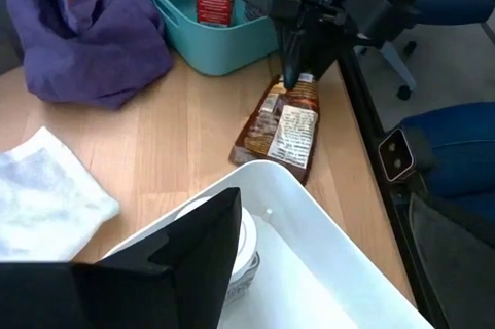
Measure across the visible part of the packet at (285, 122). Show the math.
True size ≈ 7.1 cm
Edges: (253, 113), (316, 132)
Size in the image = √((316 − 253)² + (132 − 113)²) = 66 px
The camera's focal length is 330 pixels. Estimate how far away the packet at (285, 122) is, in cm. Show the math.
Depth = focal length × true size / size in the image = 330 × 7.1 / 66 = 35.5 cm
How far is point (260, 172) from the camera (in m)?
0.245
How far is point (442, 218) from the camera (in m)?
0.085
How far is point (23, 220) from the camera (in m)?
0.243
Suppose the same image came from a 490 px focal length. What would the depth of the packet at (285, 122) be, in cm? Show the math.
Depth = focal length × true size / size in the image = 490 × 7.1 / 66 = 52.7 cm
